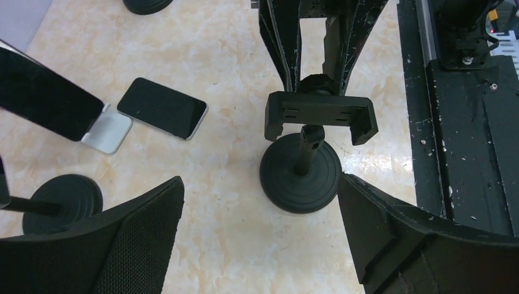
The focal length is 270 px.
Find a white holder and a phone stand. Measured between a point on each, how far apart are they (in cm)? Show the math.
White holder: at (109, 131), depth: about 42.3 cm
Phone stand: at (318, 116), depth: about 18.3 cm
Gap in the image plane: about 28.7 cm
Depth gap = 42.3 - 18.3 = 24.0 cm
Straight-line distance = sqrt(gap in the image plane^2 + depth gap^2) = sqrt(28.7^2 + 24.0^2) = 37.4 cm
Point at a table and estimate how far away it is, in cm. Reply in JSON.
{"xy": [232, 73], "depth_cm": 44.8}
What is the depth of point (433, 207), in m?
0.344
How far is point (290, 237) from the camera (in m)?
0.346
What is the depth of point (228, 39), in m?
0.476
